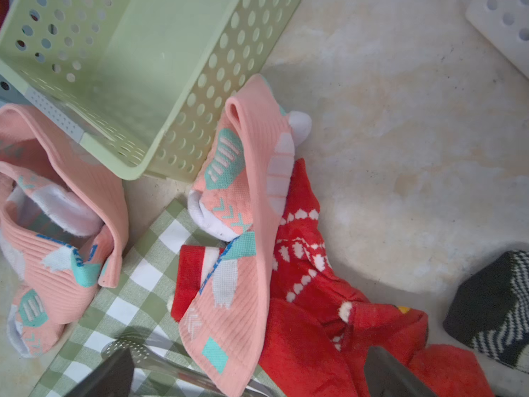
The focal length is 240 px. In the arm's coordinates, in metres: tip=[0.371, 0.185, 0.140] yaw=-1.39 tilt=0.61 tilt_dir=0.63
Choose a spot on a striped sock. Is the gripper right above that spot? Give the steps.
Striped sock: pixel (522, 314)
Spot straight below the gripper: (286, 299)
Offset right in the image ≈ 0.154 m
Offset up in the image ≈ -0.004 m
Image right, in the arm's axes = (cos(yaw), sin(yaw)) = (cos(-1.39), sin(-1.39)) = (0.180, -0.984)
Image up, in the arm's axes = (-sin(yaw), cos(yaw)) = (0.984, 0.180)
Move = offset right × image right + offset up × image up = 0.154 × (0.180, -0.984) + (-0.004) × (0.984, 0.180) = (0.024, -0.152) m
Goal = tip + move = (0.371, 0.185) + (0.024, -0.152) = (0.395, 0.033) m
Distance to move = √(0.024² + (-0.152)²) = 0.154 m
Lined up (within 0.02 m)? 0.154 ≥ 0.02, so no
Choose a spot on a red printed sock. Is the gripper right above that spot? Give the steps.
Red printed sock: pixel (312, 285)
Spot straight below the gripper: (286, 299)
Offset right in the image ≈ 0.017 m
Offset up in the image ≈ 0.006 m
Image right, in the arm's axes = (cos(yaw), sin(yaw)) = (cos(-1.39), sin(-1.39)) = (0.180, -0.984)
Image up, in the arm's axes = (-sin(yaw), cos(yaw)) = (0.984, 0.180)
Move = offset right × image right + offset up × image up = 0.017 × (0.180, -0.984) + 0.006 × (0.984, 0.180) = (0.009, -0.016) m
Goal = tip + move = (0.371, 0.185) + (0.009, -0.016) = (0.380, 0.169) m
Distance to move = √(0.009² + (-0.016)²) = 0.018 m
Lined up (within 0.02 m)? 0.018 < 0.02, so yes
